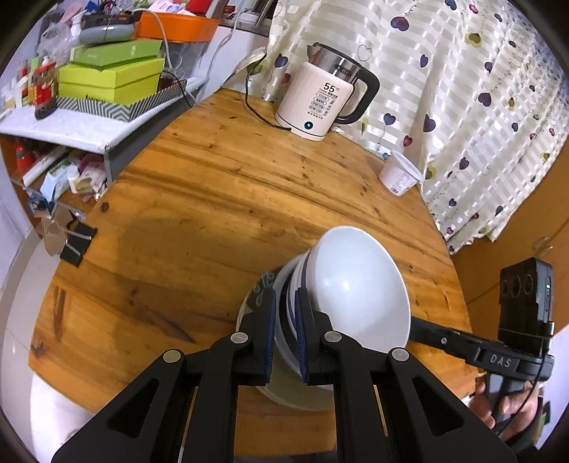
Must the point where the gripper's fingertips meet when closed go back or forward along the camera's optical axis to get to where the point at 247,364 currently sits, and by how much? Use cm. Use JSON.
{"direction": "back", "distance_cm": 6.2}

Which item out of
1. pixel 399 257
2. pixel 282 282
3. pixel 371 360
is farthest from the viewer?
pixel 399 257

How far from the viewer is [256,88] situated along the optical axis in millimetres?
571

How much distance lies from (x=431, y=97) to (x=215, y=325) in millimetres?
837

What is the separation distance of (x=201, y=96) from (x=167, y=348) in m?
0.741

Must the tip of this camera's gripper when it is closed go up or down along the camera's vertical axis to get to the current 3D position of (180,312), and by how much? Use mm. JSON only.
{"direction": "down", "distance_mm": 33}

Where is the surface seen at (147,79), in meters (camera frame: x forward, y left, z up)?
(0.301, 0.284, 0.334)

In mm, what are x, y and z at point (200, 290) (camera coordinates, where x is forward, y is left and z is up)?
(198, 81, -50)

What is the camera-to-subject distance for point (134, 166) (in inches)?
9.62

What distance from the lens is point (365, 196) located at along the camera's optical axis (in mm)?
447

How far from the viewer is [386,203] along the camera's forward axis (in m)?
0.482

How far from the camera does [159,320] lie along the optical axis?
16.5 cm

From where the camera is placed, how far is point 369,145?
69.8 centimetres

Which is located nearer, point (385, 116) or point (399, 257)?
point (399, 257)

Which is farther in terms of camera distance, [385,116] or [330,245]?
[385,116]

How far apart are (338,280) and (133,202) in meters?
0.246

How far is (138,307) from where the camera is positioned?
0.530 ft

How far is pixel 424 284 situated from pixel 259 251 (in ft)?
1.099

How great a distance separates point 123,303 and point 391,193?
611mm

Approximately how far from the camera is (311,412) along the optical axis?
16.5cm

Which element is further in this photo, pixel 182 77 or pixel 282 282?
pixel 182 77

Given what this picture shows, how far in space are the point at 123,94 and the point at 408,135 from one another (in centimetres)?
86.9

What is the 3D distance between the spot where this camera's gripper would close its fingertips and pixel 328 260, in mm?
70

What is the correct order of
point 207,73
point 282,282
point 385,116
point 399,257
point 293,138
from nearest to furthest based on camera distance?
point 282,282 → point 399,257 → point 293,138 → point 207,73 → point 385,116

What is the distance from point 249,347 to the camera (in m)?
0.075

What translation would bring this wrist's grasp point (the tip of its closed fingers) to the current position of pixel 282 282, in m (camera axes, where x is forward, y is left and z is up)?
(0.030, 0.000, 0.002)

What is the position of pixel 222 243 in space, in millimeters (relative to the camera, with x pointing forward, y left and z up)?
(240, 67, -5)
